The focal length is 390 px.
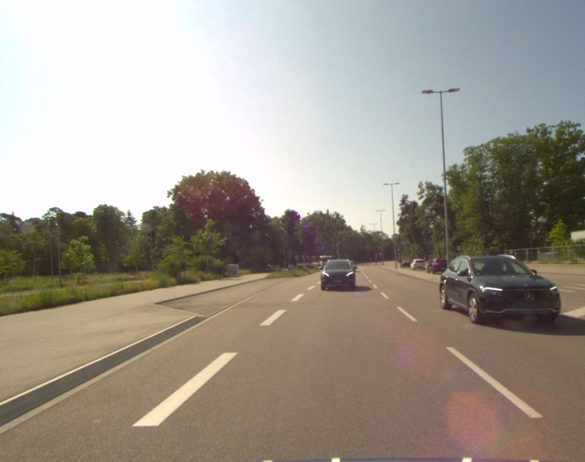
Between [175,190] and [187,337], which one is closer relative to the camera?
[187,337]

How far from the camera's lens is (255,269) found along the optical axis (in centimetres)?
5680

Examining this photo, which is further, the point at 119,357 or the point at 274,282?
the point at 274,282

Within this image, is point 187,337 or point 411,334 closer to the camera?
point 411,334

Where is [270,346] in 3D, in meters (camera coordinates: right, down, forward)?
(-0.38, 2.32, 7.68)

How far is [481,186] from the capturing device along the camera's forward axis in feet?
226

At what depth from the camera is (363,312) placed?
12134 mm

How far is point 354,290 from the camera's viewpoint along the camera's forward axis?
20.3 metres

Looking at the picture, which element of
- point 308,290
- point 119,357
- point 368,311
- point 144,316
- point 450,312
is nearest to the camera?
point 119,357

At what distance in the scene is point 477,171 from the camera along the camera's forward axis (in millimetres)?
70353

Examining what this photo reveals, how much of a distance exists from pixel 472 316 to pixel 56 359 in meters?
9.60

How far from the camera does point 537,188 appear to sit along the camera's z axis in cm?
6969

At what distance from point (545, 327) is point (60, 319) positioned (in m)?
14.3

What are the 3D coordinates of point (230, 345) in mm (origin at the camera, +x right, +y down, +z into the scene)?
(-1205, 2360, 7955)

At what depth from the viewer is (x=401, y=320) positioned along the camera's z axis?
10.1m

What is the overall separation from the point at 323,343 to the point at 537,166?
74.5 metres

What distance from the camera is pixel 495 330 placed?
325 inches

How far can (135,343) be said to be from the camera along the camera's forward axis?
798cm

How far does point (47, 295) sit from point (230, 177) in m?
60.8

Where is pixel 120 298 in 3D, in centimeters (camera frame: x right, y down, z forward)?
(-871, 358, 2099)

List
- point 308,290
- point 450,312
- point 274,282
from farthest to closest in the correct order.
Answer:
point 274,282 → point 308,290 → point 450,312

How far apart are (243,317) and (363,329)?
4.44m

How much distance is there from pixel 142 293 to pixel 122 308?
8058 millimetres
